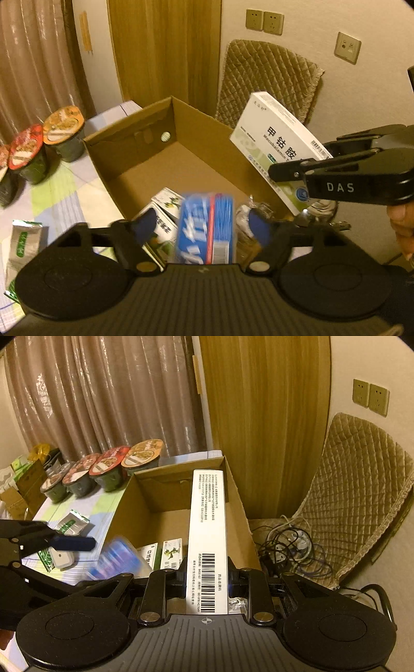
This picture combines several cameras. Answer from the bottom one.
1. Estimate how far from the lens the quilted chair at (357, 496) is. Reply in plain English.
By my estimate, the quilted chair at (357, 496) is 18 inches from the camera.
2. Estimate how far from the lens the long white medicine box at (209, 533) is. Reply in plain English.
By my estimate, the long white medicine box at (209, 533) is 4 inches from the camera.
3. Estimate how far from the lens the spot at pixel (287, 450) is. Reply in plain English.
By my estimate, the spot at pixel (287, 450) is 28 inches from the camera.
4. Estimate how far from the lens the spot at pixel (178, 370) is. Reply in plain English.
By my estimate, the spot at pixel (178, 370) is 42 inches from the camera.
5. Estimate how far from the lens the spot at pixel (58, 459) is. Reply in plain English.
By my estimate, the spot at pixel (58, 459) is 51 inches from the camera.
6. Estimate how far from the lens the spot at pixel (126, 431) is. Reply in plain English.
By my estimate, the spot at pixel (126, 431) is 54 inches from the camera.
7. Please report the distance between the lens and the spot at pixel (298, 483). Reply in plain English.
Looking through the camera, the spot at pixel (298, 483) is about 33 inches away.
